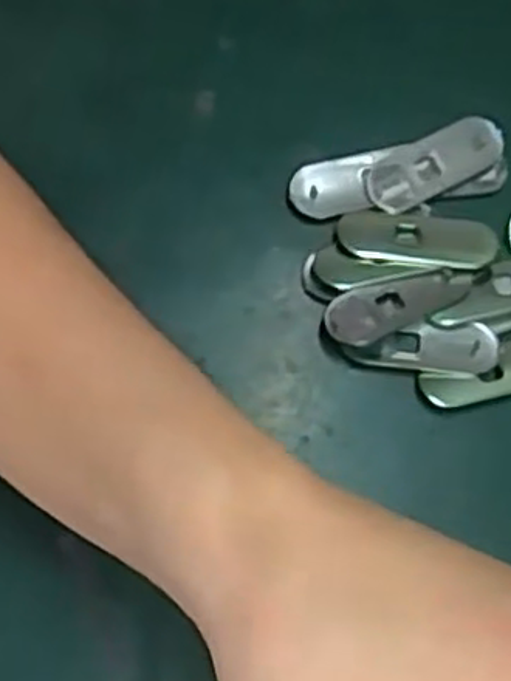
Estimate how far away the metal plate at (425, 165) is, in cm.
30.3
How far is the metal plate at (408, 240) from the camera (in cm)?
29.7
